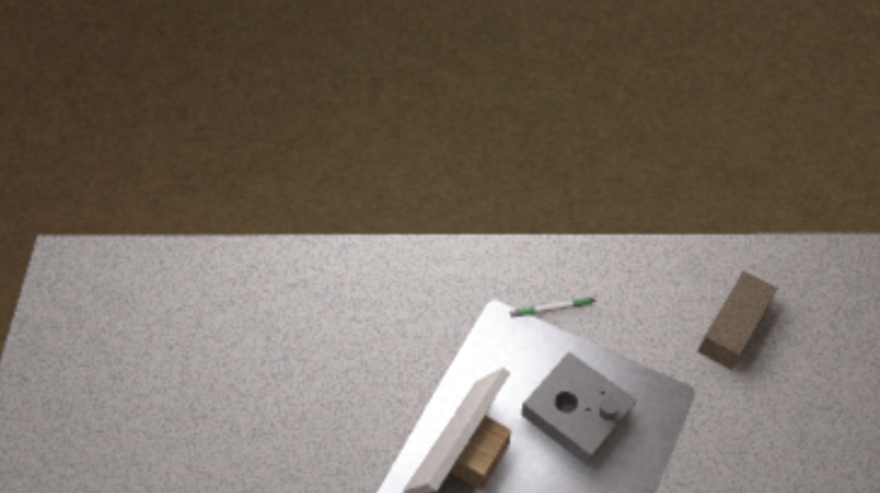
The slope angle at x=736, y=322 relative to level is 0°.
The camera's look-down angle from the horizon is 55°.
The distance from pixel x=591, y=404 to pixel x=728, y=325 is 0.207 m.
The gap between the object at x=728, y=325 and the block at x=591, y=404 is 0.122 m.
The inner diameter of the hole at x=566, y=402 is 0.028 m.
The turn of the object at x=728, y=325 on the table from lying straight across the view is 56°.
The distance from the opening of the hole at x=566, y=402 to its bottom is 0.028 m.
